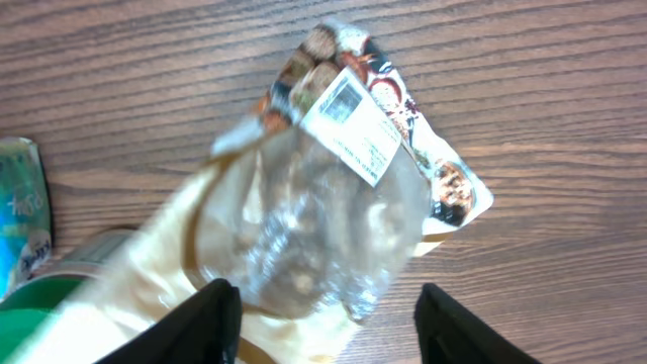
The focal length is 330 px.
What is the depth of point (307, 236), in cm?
16.1
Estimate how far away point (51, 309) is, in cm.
13.0
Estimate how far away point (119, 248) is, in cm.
18.2
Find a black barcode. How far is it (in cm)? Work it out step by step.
Location: (338, 107)
Endpoints: (330, 116), (354, 89)
Span in the image = √((354 − 330)² + (116 − 89)²) = 36 px
Real span ≈ 1.8 cm
Depth = focal length × real span ÷ span in the image = 330 × 1.8 ÷ 36 = 16.5 cm
